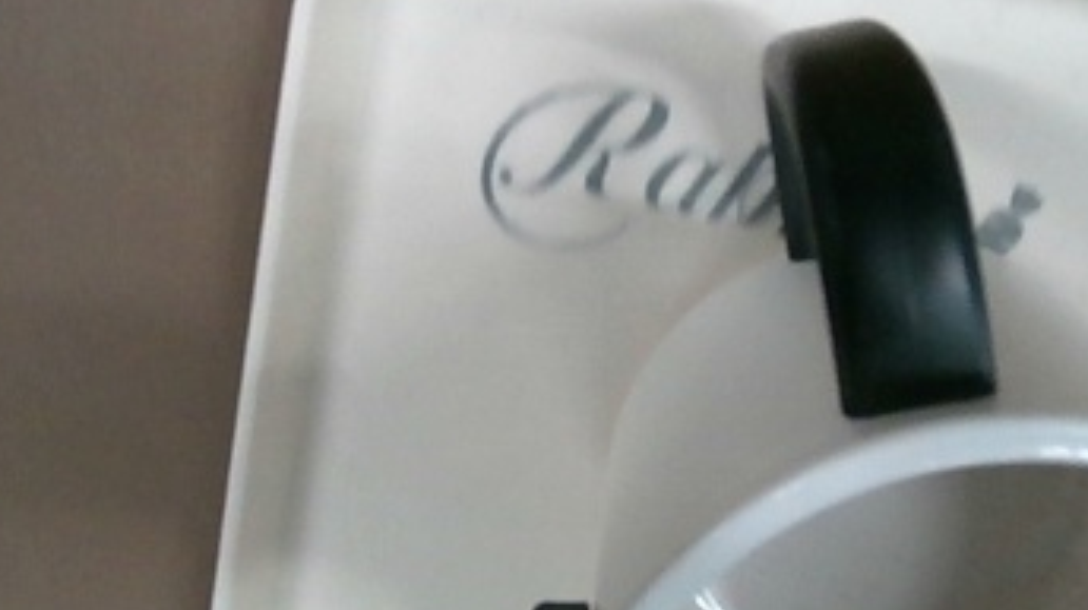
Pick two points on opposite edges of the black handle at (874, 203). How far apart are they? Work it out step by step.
Real span ≈ 4.2 cm
Edge pixels: (843, 23), (910, 406)
Span in pixels = √((910 − 843)² + (406 − 23)²) = 389 px
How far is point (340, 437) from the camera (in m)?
0.197
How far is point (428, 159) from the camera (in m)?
0.183
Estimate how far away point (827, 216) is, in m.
0.119
